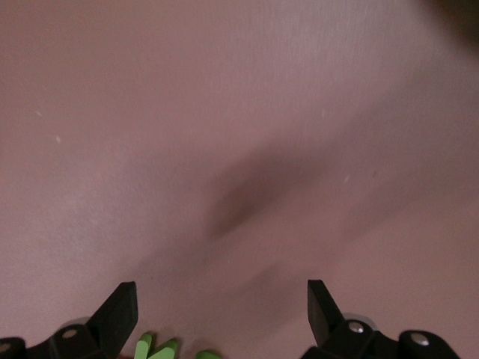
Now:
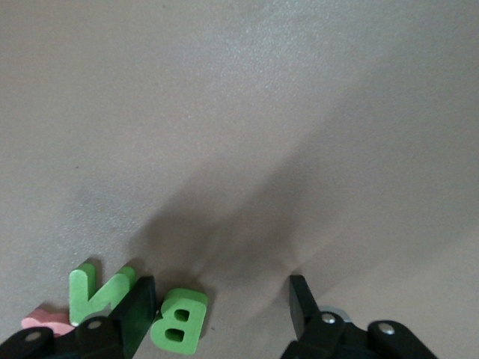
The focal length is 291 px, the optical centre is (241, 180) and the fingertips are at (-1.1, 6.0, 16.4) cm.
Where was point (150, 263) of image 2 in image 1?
[189, 334]
